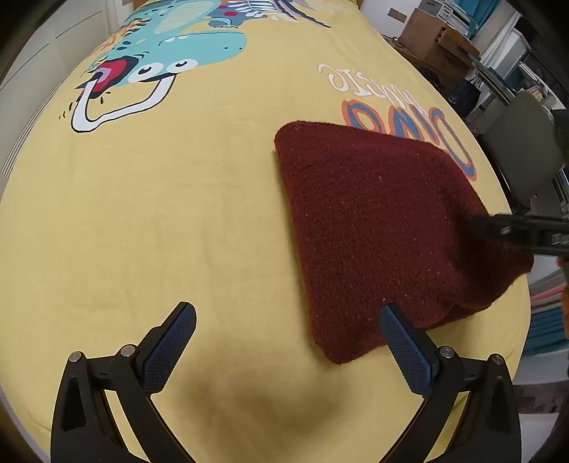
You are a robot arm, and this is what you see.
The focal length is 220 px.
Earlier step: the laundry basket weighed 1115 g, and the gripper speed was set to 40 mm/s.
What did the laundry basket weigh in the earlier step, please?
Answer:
It weighed 1115 g.
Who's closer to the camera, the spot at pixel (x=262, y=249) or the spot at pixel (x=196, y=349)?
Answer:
the spot at pixel (x=196, y=349)
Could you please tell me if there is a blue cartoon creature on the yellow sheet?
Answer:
Yes, there is a blue cartoon creature printed on it.
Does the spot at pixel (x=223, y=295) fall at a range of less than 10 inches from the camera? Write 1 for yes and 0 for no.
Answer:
1
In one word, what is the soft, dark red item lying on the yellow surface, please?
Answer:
Cloth
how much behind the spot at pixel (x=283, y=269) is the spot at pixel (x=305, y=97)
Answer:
3.5 inches
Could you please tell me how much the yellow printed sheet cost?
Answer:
I'm sorry, but I can't tell its price from the photo.
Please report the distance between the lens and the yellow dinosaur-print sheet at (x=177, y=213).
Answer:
7.4 inches
